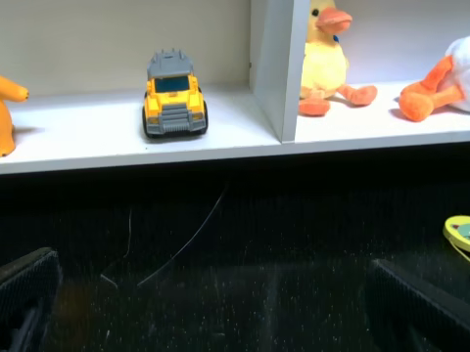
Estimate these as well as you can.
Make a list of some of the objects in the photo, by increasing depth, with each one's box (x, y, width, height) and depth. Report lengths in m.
- yellow toy truck: [142, 50, 67, 89]; 0.300 m
- yellow plush duck: [300, 0, 77, 116]; 0.336 m

